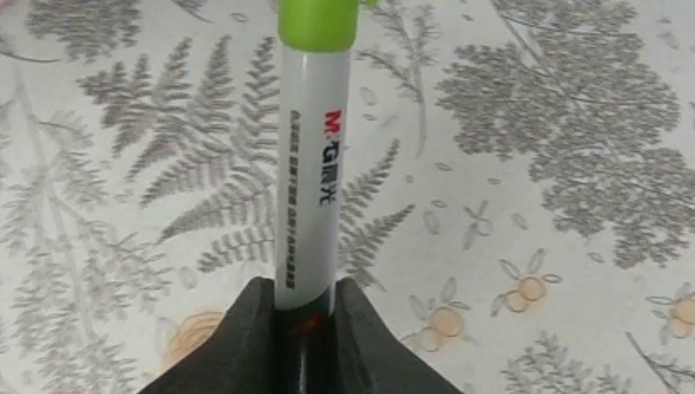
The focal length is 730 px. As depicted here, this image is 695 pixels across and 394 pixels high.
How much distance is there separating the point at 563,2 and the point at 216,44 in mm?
149

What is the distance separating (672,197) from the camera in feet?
0.976

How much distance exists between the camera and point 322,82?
10.0cm

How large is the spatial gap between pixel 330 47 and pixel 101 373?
252mm

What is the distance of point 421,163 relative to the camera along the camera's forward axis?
30.6 cm

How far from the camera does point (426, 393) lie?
0.086 metres

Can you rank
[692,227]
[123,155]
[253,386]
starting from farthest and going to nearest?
[123,155]
[692,227]
[253,386]

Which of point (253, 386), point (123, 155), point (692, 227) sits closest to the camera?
point (253, 386)

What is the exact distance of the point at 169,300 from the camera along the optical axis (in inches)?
12.10

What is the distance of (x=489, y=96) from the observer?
307mm

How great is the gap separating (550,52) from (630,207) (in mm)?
71

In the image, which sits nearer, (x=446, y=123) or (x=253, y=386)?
(x=253, y=386)

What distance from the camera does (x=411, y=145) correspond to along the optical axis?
1.008ft

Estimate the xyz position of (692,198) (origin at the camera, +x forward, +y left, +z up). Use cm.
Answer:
(29.7, -13.7, -0.1)

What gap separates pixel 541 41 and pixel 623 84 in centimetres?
3.8

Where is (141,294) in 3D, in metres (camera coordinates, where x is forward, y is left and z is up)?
(0.308, 0.090, -0.042)

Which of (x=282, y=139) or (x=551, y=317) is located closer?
(x=282, y=139)

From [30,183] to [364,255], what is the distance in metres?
0.153

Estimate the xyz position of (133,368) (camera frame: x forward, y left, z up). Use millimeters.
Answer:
(305, 92, -73)

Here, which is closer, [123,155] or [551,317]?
[551,317]

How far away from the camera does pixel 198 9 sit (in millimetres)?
320

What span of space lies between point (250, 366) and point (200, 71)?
0.239 m

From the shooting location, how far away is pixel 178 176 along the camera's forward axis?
31.3cm
